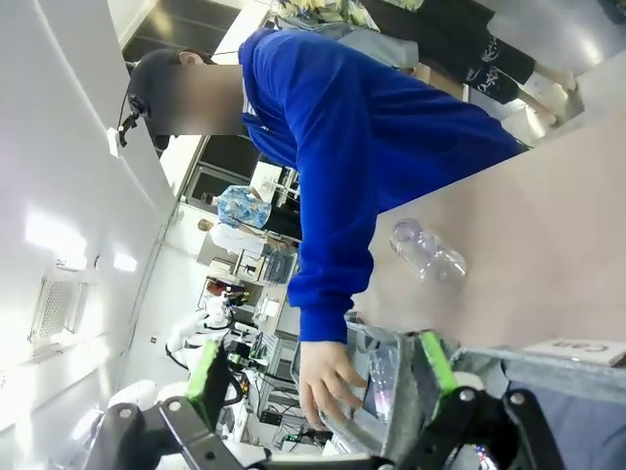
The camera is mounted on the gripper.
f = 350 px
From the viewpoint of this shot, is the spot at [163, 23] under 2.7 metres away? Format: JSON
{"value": false}
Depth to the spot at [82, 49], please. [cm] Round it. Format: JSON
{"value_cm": 175}
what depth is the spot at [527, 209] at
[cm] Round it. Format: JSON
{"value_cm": 45}
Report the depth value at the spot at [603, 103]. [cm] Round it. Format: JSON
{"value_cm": 109}
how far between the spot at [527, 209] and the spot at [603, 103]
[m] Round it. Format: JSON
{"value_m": 1.30}
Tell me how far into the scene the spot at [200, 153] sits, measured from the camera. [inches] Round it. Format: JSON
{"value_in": 236}
